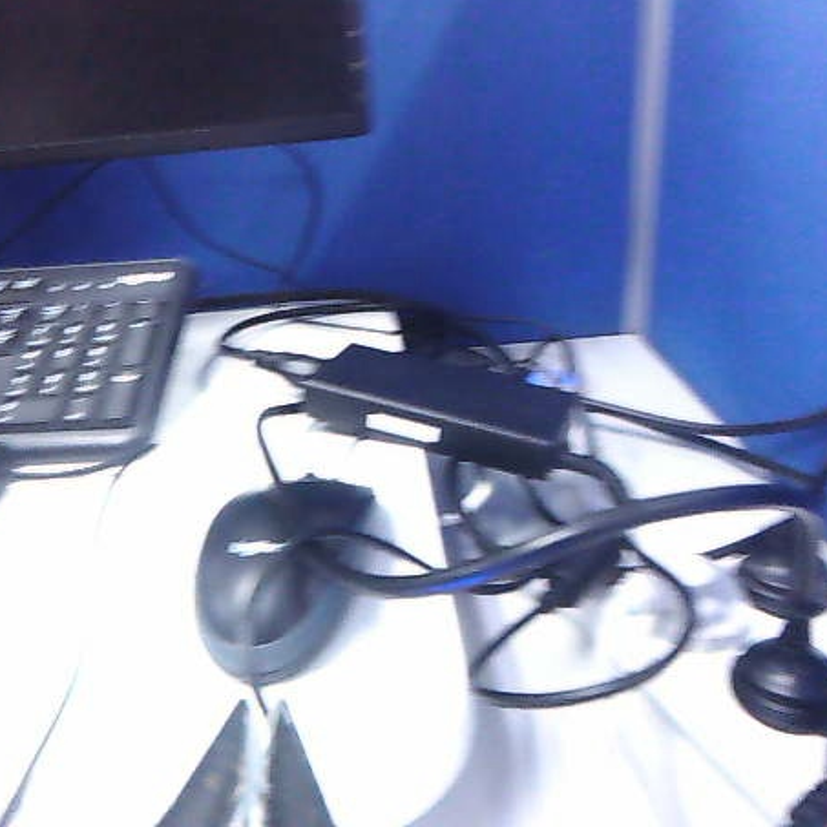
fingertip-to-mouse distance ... 6.8 inches
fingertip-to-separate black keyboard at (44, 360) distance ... 15.9 inches
